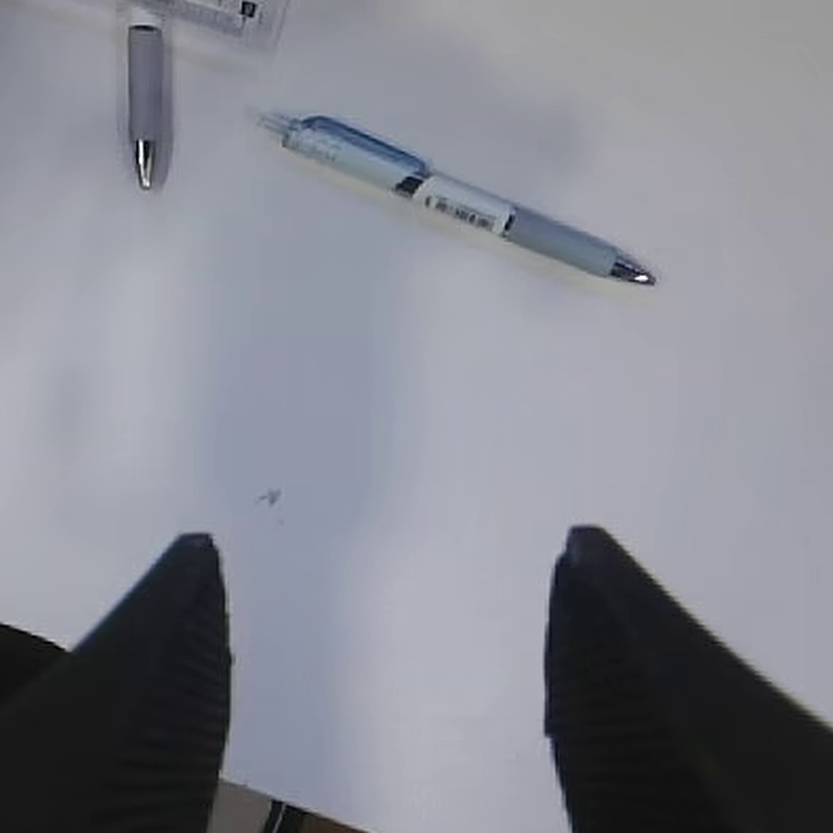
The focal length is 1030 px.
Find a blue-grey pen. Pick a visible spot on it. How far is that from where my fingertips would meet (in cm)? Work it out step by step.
Where the fingertips would meet: at (379, 559), depth ≈ 12.1 cm
Blue-grey pen: at (322, 139), depth ≈ 35.8 cm
Ahead = object depth - fingertip depth = 35.8 - 12.1 = 23.7 cm
Right of the fingertips ≈ -2.2 cm
Down from the fingertips ≈ -9.6 cm
Straight-line distance = √(ahead² + right² + down²) = √(23.7² + (-2.2)² + (-9.6)²) = 25.7 cm
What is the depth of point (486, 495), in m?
0.362
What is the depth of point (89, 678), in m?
0.085
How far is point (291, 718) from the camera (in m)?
0.360
